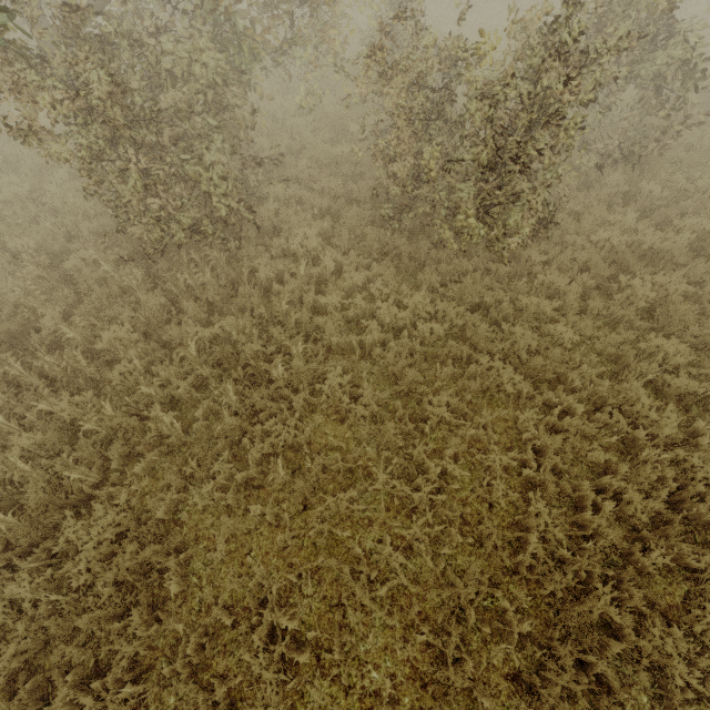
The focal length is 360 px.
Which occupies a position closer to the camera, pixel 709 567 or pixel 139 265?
pixel 709 567

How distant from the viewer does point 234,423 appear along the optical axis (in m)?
4.89

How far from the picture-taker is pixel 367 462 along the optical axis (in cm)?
512

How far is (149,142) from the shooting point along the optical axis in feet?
18.4

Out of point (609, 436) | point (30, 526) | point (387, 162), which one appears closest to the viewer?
point (30, 526)

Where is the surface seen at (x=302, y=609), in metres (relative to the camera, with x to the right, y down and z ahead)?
(-0.61, 2.92, 4.08)

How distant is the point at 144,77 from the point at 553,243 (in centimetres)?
803

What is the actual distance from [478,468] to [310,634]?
2.91m

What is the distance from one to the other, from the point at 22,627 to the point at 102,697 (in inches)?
45.0

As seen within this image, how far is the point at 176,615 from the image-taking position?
13.8 ft

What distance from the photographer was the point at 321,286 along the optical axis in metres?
6.95

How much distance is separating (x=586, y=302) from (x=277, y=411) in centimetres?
594

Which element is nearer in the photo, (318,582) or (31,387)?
(318,582)

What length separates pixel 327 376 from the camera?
536 centimetres

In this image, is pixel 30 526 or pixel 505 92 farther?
pixel 30 526

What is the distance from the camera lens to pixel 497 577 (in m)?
4.34

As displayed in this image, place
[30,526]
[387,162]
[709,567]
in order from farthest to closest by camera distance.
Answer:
[387,162] > [30,526] > [709,567]

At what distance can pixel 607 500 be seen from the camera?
15.1ft

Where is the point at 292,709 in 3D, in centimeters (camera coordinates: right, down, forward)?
(-66, 374, 374)

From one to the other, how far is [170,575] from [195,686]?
3.66 ft

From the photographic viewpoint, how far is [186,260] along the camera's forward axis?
22.7 ft

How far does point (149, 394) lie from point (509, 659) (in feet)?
18.8

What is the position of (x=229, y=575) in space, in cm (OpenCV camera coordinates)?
(-147, 257, 414)
